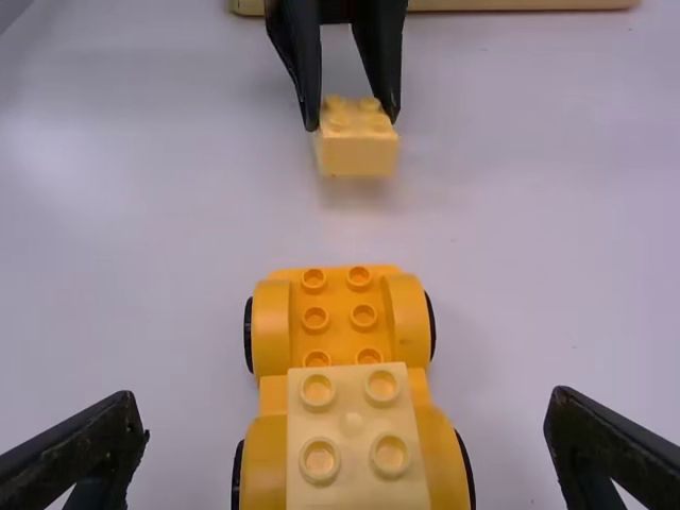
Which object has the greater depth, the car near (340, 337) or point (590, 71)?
point (590, 71)
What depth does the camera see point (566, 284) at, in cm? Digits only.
17.7
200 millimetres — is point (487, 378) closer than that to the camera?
Yes.
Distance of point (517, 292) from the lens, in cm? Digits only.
17.4
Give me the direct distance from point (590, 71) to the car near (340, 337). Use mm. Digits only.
289
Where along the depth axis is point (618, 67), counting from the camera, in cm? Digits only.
30.2
